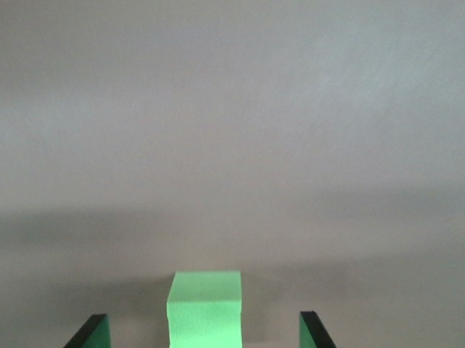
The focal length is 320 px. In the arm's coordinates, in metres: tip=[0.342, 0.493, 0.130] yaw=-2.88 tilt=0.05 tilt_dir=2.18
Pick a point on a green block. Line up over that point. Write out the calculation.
Green block: pixel (204, 319)
Going straight down, the gripper lands at: (211, 242)
Offset right in the image ~ -0.005 m
Offset up in the image ~ -0.047 m
Image right, in the arm's axes = (cos(yaw), sin(yaw)) = (cos(-2.88), sin(-2.88)) = (-0.966, -0.259)
Image up, in the arm's axes = (-sin(yaw), cos(yaw)) = (0.259, -0.966)
Move = offset right * image right + offset up * image up = -0.005 * (-0.966, -0.259) + (-0.047) * (0.259, -0.966) = (-0.007, 0.047) m
New position = tip + move = (0.342, 0.493) + (-0.007, 0.047) = (0.335, 0.540) m
Length of the move = sqrt((-0.007)**2 + 0.047**2) = 0.048 m
Lined up before moving (within 0.02 m)? 0.048 >= 0.02, so no
